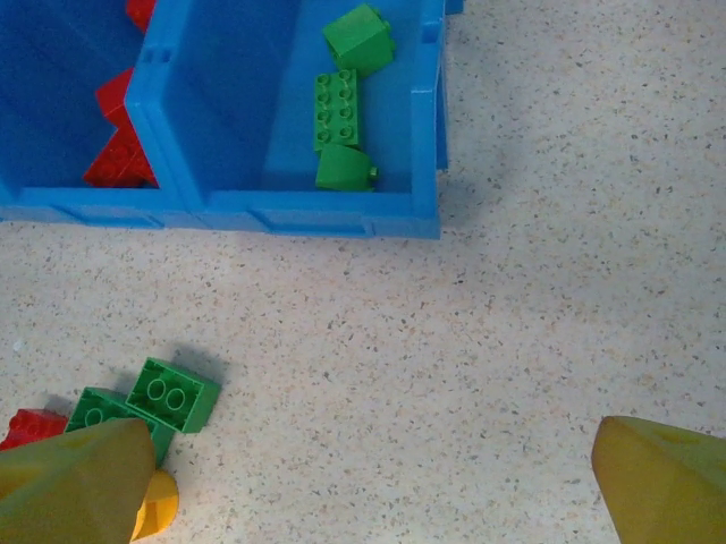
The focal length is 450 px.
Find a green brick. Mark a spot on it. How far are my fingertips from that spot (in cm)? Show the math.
Where the fingertips would meet: at (371, 441), depth: about 9.3 cm
Green brick: at (172, 396), depth: about 27.8 cm
Forward = object depth - fingertip depth = 27.8 - 9.3 = 18.5 cm
Right of the fingertips: about -12.2 cm
Down from the fingertips: about 4.1 cm
Straight-line distance = sqrt(forward^2 + right^2 + down^2) = sqrt(18.5^2 + (-12.2)^2 + 4.1^2) = 22.5 cm
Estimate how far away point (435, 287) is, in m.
0.280
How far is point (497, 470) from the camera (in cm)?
24.2
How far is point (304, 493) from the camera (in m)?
0.261
